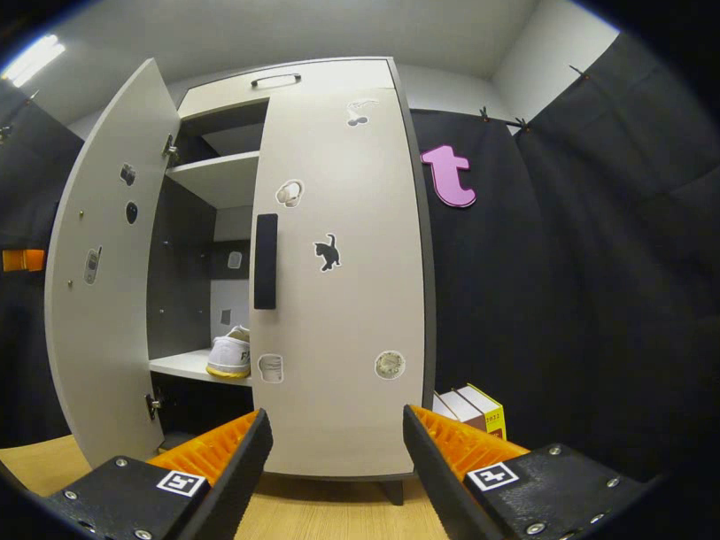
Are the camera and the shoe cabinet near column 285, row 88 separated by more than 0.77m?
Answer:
No.
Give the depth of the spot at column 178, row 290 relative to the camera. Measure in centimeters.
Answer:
53cm.
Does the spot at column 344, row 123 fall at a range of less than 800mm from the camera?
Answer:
Yes.
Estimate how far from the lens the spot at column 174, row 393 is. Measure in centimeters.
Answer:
45cm.
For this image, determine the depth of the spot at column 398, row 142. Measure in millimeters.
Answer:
432mm.
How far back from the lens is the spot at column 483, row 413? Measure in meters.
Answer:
0.40m.
